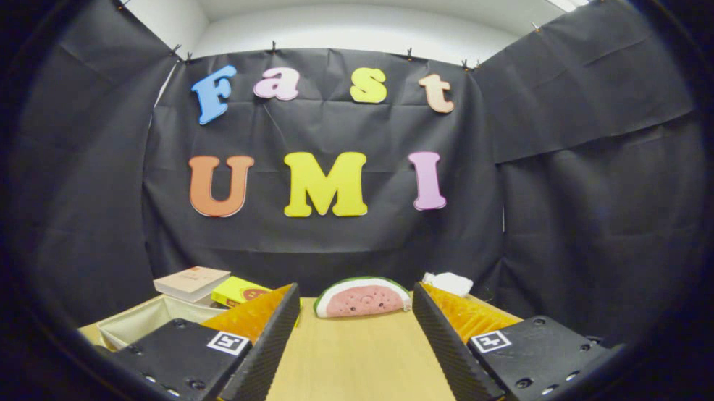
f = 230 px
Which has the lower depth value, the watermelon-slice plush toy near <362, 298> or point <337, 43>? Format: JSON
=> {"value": "watermelon-slice plush toy near <362, 298>"}
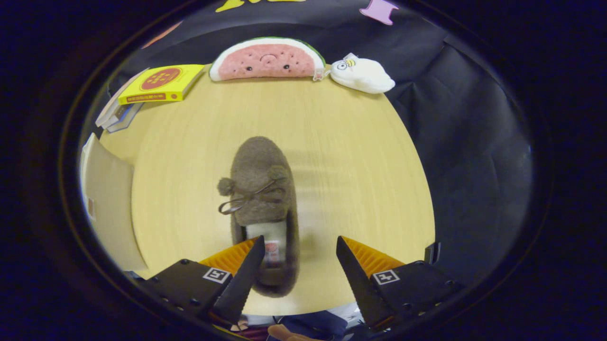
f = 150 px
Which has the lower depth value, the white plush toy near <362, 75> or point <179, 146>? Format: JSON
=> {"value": "point <179, 146>"}
